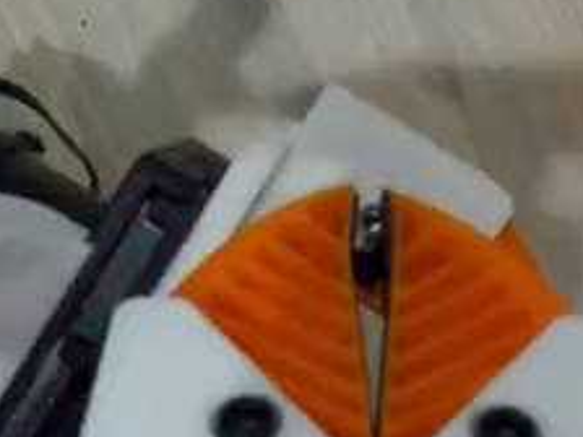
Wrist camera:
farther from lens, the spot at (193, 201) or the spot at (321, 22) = The spot at (321, 22).
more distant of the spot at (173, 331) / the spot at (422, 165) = The spot at (422, 165).
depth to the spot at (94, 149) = 41.8 centimetres.
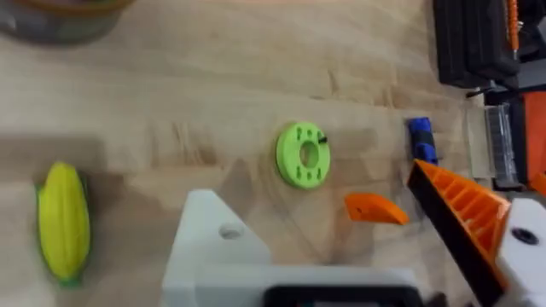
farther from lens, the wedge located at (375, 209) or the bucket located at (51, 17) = The wedge.
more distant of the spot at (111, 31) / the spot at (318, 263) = The spot at (318, 263).
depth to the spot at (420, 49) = 69.6 centimetres.
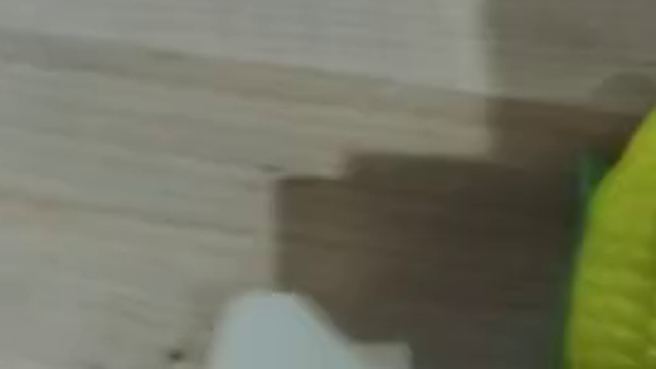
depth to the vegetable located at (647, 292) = 16.7 centimetres.
